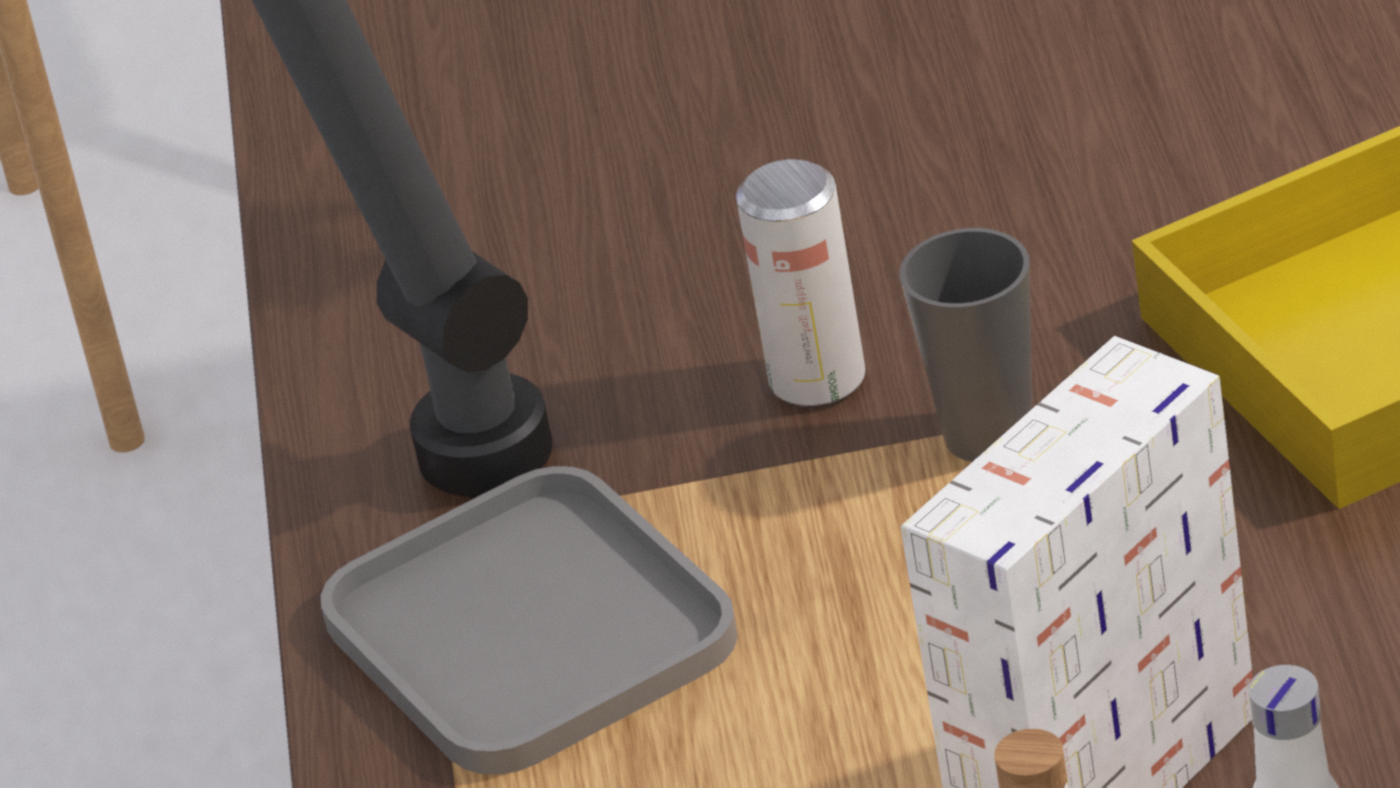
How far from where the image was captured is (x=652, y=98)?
3.130 meters

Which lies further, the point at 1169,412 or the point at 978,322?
the point at 978,322

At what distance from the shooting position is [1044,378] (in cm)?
286.4

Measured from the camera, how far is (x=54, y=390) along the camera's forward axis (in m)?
4.121

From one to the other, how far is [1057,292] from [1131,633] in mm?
449

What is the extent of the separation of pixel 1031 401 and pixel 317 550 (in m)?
0.391

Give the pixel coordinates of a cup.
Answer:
(972, 332)

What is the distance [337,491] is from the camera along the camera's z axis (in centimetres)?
287.7

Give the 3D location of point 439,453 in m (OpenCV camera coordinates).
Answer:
(-0.140, 0.032, 2.839)

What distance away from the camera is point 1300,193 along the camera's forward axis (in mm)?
2890

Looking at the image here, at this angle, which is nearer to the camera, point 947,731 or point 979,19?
point 947,731

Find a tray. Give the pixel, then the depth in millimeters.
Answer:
[528, 619], 2762 millimeters

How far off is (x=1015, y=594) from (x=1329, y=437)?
1.162ft

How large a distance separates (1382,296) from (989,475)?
0.484 m

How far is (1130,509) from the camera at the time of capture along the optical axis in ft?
8.106

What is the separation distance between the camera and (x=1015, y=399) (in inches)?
109.88

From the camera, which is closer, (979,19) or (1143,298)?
(1143,298)

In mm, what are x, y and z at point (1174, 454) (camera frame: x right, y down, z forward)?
(223, 28, 2485)

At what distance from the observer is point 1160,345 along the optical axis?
2872 mm
